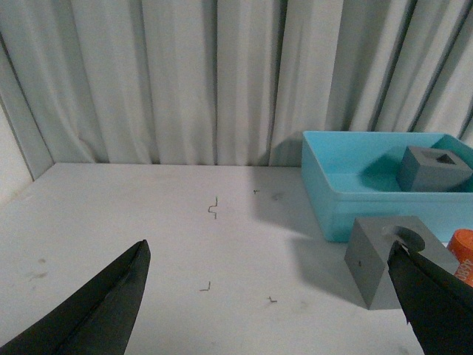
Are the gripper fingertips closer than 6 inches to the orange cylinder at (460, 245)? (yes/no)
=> no
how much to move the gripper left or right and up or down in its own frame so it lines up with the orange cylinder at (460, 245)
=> 10.7 inches right, 7.2 inches down
